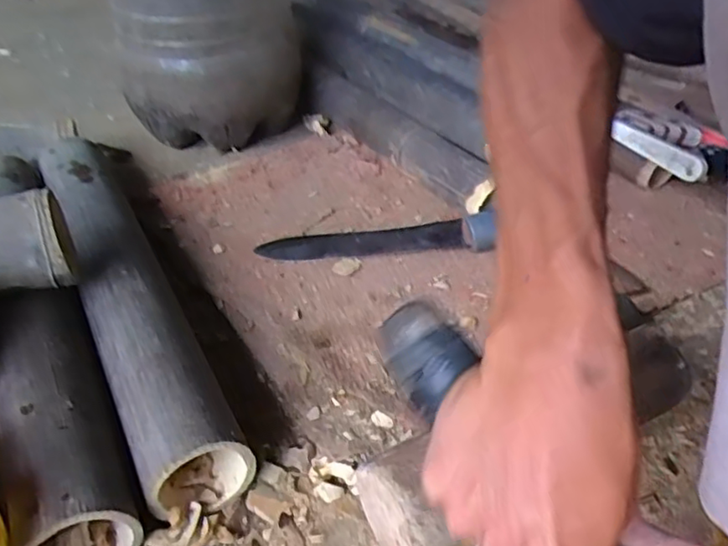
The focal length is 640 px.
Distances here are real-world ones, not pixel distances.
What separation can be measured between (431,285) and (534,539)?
1.313 feet

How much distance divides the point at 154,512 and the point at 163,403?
0.070 metres

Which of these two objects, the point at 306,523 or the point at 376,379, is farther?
the point at 376,379

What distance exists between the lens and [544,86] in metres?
0.291

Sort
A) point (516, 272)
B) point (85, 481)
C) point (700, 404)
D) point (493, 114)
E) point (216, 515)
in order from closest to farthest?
1. point (516, 272)
2. point (493, 114)
3. point (85, 481)
4. point (216, 515)
5. point (700, 404)

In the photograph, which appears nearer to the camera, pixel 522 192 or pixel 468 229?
pixel 522 192

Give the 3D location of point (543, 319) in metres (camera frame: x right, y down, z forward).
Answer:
(0.070, 0.018, 0.252)

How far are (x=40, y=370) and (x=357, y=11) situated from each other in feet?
2.492

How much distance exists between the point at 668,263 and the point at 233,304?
1.435 feet

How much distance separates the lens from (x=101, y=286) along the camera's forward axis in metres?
0.526

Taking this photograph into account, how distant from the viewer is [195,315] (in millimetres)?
585

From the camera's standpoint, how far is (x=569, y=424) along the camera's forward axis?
24.1 cm

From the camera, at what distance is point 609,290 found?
25.0cm

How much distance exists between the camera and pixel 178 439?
15.97 inches

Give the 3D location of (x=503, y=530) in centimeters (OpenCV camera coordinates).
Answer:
(5.3, 9.8, 24.6)

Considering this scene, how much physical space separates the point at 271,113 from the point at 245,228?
236 mm

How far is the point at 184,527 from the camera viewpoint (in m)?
0.419

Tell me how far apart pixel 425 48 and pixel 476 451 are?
0.707m

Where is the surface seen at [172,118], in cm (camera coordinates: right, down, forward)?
(-24.9, -20.0, 82.4)

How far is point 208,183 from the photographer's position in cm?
80.0

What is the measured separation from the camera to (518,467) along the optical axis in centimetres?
24.7

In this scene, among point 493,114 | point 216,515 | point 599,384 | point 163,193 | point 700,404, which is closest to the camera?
point 599,384

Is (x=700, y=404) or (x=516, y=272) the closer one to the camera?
(x=516, y=272)
